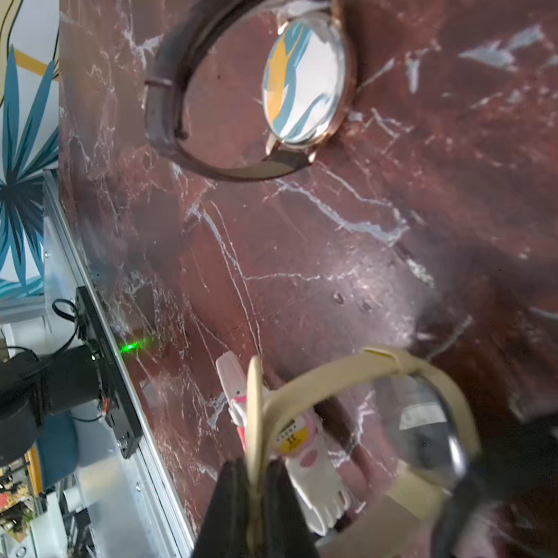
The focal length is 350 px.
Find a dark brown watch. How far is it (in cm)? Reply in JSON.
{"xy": [308, 80], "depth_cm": 11.8}
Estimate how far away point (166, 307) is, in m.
0.267
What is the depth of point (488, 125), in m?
0.090
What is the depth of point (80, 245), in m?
0.439
